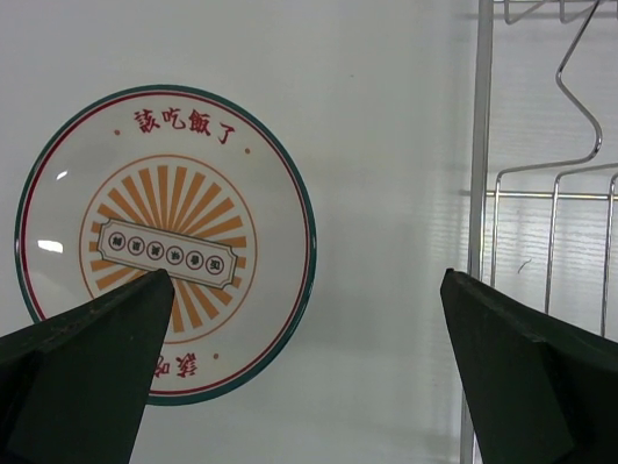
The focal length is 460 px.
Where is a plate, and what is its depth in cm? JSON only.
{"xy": [166, 177], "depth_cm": 29.7}
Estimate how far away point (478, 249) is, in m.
0.28
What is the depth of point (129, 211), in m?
0.30
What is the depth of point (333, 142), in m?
0.29
